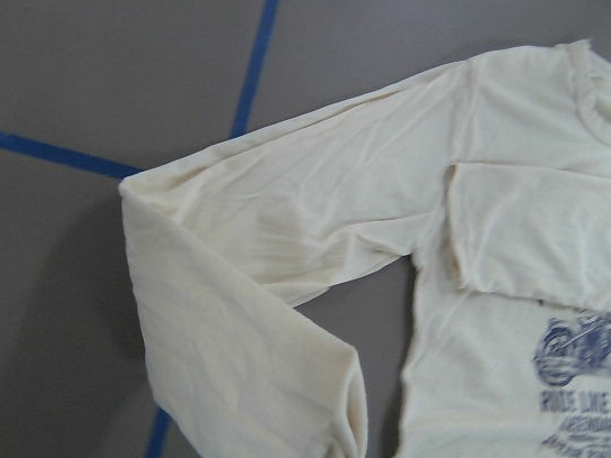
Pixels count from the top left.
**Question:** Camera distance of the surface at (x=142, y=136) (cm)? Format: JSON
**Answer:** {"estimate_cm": 32.9}

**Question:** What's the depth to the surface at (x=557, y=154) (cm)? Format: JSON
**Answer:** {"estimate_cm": 45.2}

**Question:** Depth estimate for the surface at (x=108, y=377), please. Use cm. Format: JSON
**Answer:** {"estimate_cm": 31.5}

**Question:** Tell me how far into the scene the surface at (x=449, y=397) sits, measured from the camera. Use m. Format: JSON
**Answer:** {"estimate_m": 0.402}

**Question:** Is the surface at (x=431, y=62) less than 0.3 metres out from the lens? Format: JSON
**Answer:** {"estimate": false}

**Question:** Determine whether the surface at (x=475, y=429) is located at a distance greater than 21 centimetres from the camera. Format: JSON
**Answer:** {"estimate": true}

